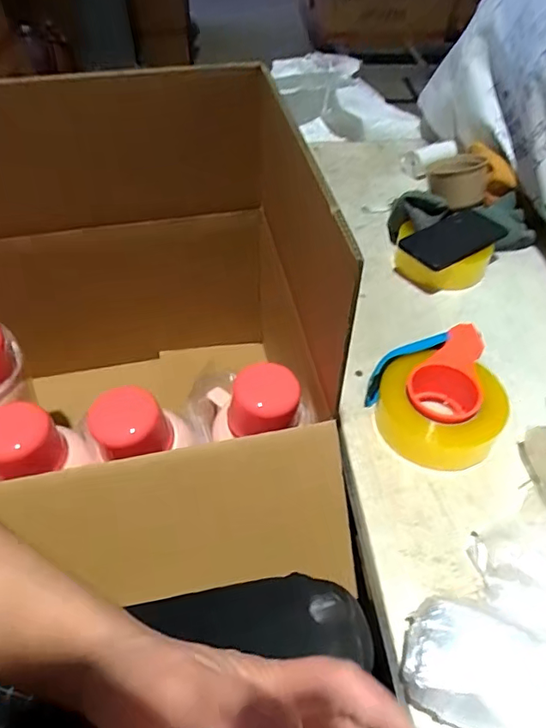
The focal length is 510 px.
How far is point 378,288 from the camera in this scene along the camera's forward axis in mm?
740

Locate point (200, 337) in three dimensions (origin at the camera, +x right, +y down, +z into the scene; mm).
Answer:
(-136, -49, 950)

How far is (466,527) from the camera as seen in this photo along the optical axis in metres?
0.492

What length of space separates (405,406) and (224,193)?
72.6 cm

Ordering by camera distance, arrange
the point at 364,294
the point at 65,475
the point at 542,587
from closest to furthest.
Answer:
the point at 542,587
the point at 65,475
the point at 364,294

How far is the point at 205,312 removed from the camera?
0.895 metres

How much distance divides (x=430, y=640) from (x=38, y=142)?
87.9 cm

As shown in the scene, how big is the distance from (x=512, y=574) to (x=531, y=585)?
0.017 metres

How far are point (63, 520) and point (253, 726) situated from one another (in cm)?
34.1

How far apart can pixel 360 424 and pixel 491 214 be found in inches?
18.60

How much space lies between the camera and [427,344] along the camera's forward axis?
59.2 centimetres

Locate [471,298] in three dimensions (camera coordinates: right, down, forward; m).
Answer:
(0.293, -0.097, 0.748)

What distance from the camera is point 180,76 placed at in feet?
2.105

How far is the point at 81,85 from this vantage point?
0.634m

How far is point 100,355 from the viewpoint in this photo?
0.925m

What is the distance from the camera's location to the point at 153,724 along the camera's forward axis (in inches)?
8.73

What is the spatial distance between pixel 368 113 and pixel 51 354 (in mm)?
803

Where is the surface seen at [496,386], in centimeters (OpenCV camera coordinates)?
(24.5, 2.5, 55.7)

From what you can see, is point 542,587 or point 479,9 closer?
point 542,587

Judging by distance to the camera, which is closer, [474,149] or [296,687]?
[296,687]

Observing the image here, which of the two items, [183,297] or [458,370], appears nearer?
[458,370]

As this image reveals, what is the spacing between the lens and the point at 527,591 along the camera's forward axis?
1.463ft

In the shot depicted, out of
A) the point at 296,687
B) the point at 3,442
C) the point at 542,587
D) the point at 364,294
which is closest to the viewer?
the point at 296,687
